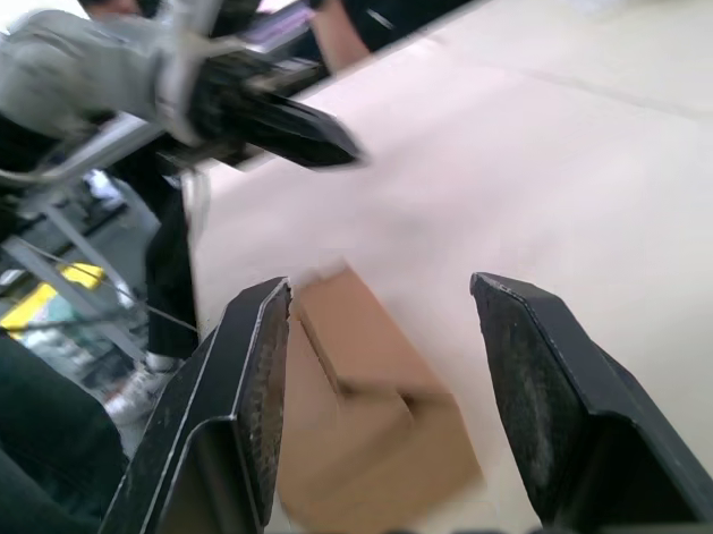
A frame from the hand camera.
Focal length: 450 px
Find the depth of the spot at pixel (x=353, y=344). A rough figure will do.
181 mm from the camera.

Camera distance of the box seen at (x=371, y=425)? A rough figure will do.
Looks like 151 mm.

What's the z-distance of the spot at pixel (x=271, y=489) from the camera? A rough figure will do.
Roughly 73 mm from the viewpoint.

How much distance separates the camera from the spot at pixel (x=325, y=497)? A rough figure will do.
It's roughly 146 mm from the lens.

How far off is the spot at pixel (x=271, y=489) from the box seen at (x=371, y=425)? A rough figure will do.
~82 mm

What's the depth to the spot at pixel (x=20, y=186)? A rough figure will do.
The depth is 302 mm.

Estimate, in the real 3D scene, the distance from the spot at pixel (x=353, y=344) to the spot at pixel (x=20, y=186). A rough figure will do.
roughly 276 mm

From where this photo was taken, how far away is the spot at pixel (x=549, y=311)? A rough figure will do.
Its depth is about 72 mm.

